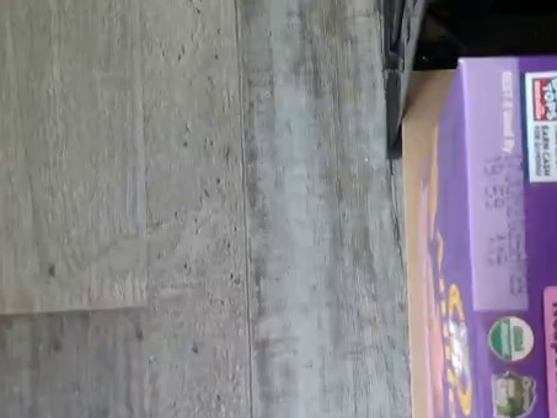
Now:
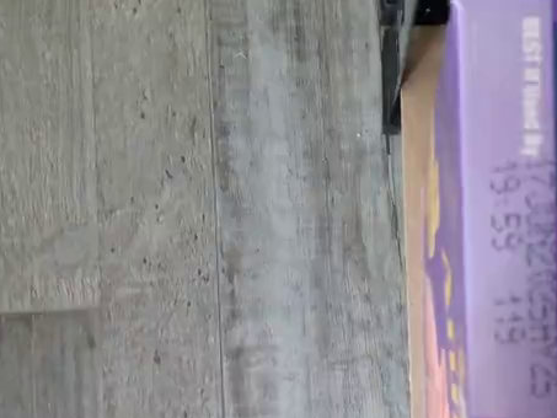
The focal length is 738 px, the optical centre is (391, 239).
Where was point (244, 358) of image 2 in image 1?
[269, 349]
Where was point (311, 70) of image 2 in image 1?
[326, 106]
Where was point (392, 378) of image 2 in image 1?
[395, 365]
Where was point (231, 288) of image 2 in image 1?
[258, 289]
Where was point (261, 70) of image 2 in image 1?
[284, 106]
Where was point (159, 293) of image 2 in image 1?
[197, 293]
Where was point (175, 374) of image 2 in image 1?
[210, 362]
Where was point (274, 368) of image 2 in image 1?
[295, 357]
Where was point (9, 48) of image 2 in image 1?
[73, 88]
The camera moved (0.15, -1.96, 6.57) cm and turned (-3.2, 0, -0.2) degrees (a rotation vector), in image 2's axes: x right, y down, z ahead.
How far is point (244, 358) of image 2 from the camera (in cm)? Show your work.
In image 1: (269, 349)
Lens distortion: small
With the camera's turn undone = (269, 349) rotated by (3.2, 0, 0.2) degrees = (270, 307)
Disparity in y = 307 - 358 = -51 px
Pixels from centre = 307 - 239 = 68 px
Depth = (focal length * move down - pixels from centre * move ahead) / disparity = (738 * (-1.96) - 68 * 6.57) / (-51) = (-1446.48 - 446.76) / (-51) = -1893.24 / (-51) = 37.1 cm
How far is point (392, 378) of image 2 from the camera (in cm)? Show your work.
In image 1: (395, 365)
Lens distortion: small
With the camera's turn undone = (395, 365) rotated by (3.2, 0, 0.2) degrees = (395, 323)
Disparity in y = 323 - 378 = -55 px
Pixels from centre = 323 - 239 = 84 px
Depth = (focal length * move down - pixels from centre * move ahead) / disparity = (738 * (-1.96) - 84 * 6.57) / (-55) = (-1446.48 - 551.88) / (-55) = -1998.36 / (-55) = 36.3 cm
